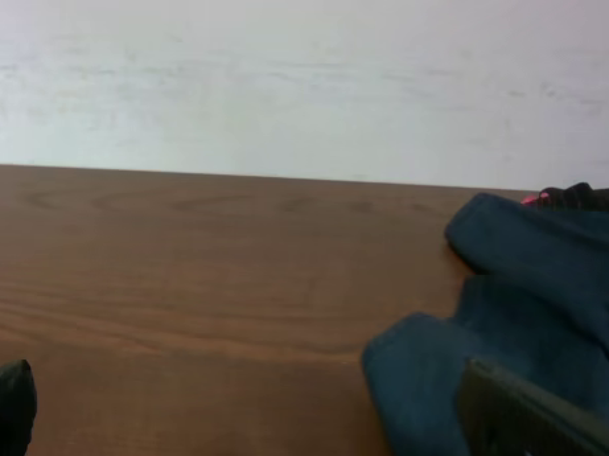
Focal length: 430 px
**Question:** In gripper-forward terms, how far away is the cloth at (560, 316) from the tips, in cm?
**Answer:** ~19.9 centimeters

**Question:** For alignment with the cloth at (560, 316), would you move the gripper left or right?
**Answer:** Right

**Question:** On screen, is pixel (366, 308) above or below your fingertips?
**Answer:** Above

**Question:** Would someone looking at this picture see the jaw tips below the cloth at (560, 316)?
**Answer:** Yes

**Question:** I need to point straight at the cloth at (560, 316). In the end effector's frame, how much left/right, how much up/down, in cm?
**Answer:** Right 24.2 centimeters, down 11.9 centimeters

